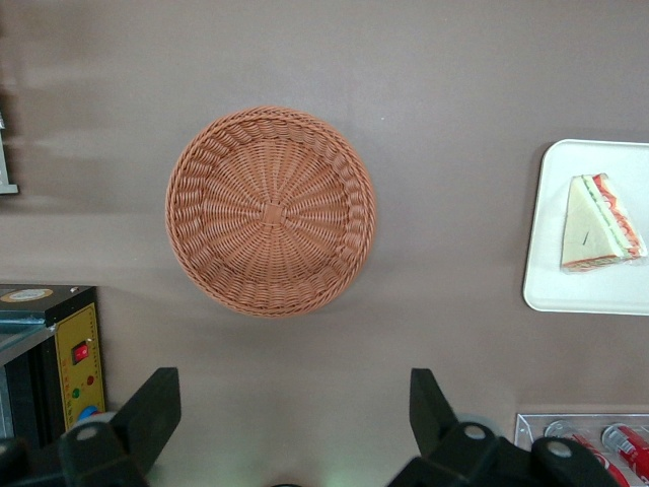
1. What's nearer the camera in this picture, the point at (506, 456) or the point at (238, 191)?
The point at (506, 456)
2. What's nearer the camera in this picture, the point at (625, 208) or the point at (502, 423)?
The point at (625, 208)
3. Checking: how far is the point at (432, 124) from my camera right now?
Approximately 22.7 inches
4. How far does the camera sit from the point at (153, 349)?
Approximately 25.3 inches
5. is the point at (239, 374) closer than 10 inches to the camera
No
